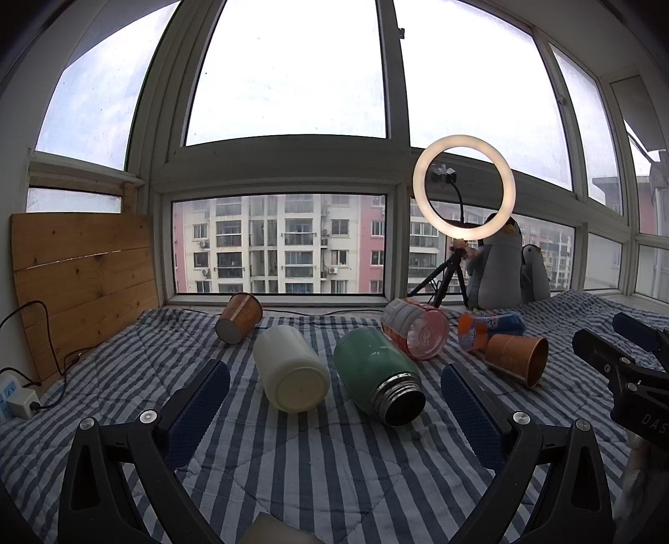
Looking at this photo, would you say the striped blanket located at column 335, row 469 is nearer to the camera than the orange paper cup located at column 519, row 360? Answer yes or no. yes
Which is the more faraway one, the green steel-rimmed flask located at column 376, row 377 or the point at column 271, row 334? the point at column 271, row 334
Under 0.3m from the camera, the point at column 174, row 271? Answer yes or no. no
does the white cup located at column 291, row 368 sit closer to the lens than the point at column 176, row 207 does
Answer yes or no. yes
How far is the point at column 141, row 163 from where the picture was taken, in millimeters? approx. 517mm
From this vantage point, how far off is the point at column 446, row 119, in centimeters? approx. 62.9cm
